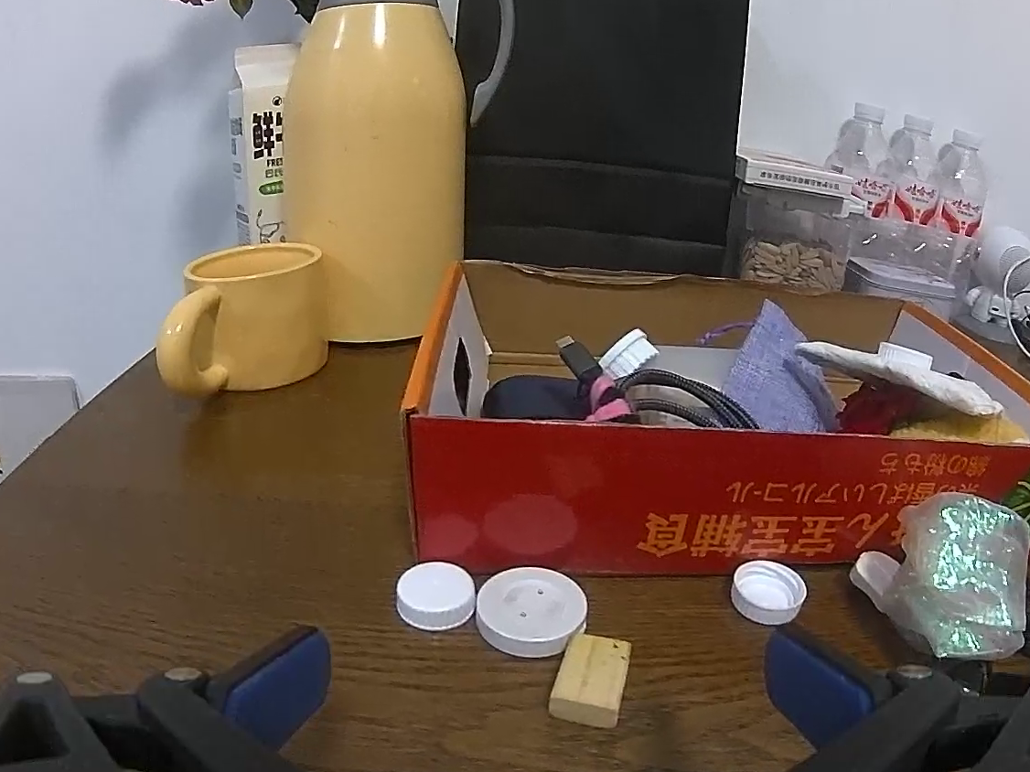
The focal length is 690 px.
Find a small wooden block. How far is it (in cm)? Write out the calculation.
Pixel: (590, 680)
Edges: (557, 673), (625, 687)
Apparent span = √((625 - 557)² + (687 - 673)²) = 69 px
Actual span ≈ 2.2 cm
Depth = focal length × actual span / apparent span = 690 × 2.2 / 69 = 22.0 cm
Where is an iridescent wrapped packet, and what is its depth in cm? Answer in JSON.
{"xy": [965, 575], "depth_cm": 20.9}
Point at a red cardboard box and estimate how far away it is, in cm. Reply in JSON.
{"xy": [736, 511], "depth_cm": 25.6}
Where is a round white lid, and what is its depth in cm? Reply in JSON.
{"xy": [531, 611], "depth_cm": 24.0}
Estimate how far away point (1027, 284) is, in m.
0.666
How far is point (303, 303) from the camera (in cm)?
40.6
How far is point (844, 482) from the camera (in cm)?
25.1
